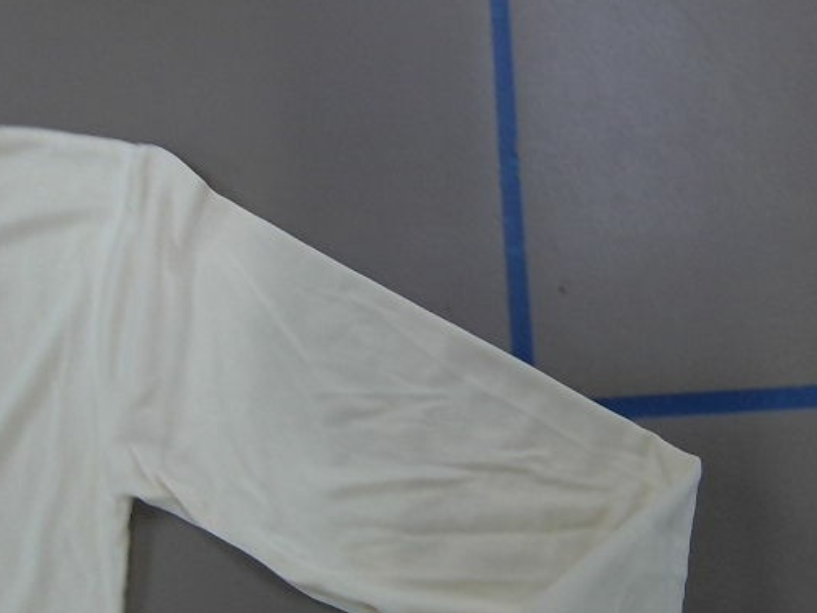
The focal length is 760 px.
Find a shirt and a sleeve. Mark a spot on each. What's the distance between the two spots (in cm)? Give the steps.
Shirt: at (120, 337), depth ≈ 38.7 cm
Sleeve: at (420, 479), depth ≈ 34.6 cm
Gap across the image ≈ 16.7 cm
Depth gap = 38.7 − 34.6 = 4.1 cm
Distance = √(gap across the image² + depth gap²) = √(16.7² + 4.1²) = 17.2 cm
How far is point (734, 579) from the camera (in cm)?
31.6
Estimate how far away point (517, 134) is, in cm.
38.2
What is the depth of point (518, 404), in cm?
34.7
